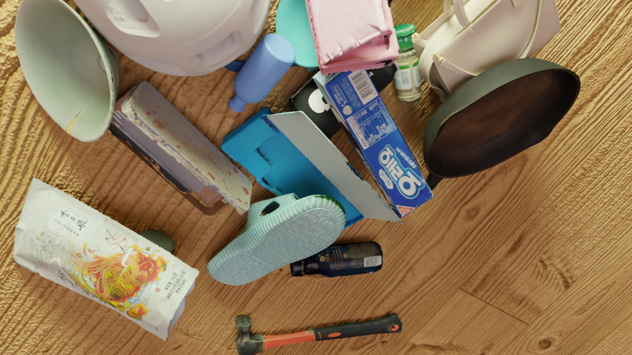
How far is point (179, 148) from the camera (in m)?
0.582
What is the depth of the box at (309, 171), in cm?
67.3
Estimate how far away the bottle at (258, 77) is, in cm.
59.9
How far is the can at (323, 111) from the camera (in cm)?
62.6
